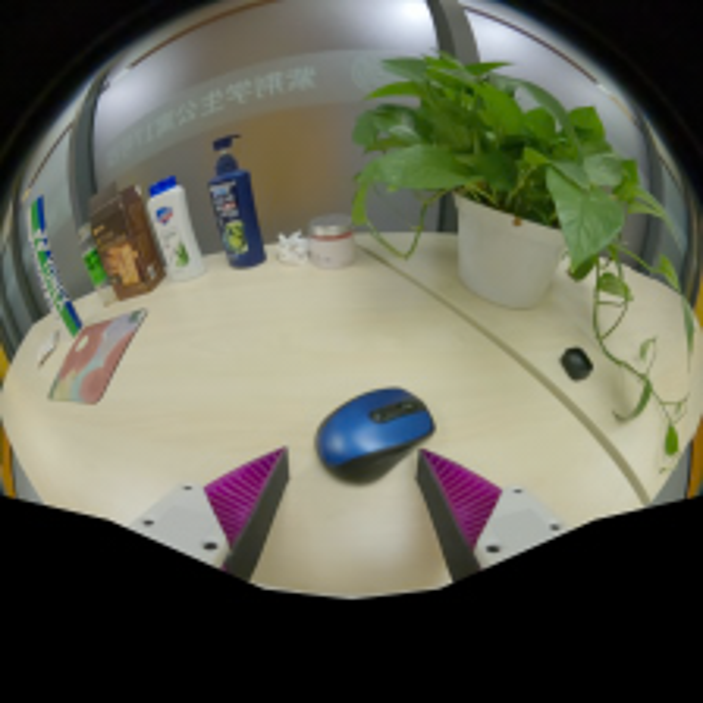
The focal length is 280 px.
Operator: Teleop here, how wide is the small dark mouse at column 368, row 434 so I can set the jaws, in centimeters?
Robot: 5.5 centimeters
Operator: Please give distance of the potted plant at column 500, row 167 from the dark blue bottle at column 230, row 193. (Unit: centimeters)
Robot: 36.1 centimeters
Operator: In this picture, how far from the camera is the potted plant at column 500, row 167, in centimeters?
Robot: 17.2 centimeters
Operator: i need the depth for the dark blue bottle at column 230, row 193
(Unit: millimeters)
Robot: 335 millimeters
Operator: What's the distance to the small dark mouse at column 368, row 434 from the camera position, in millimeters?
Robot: 182 millimeters
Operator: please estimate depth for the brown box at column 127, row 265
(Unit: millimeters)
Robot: 373 millimeters
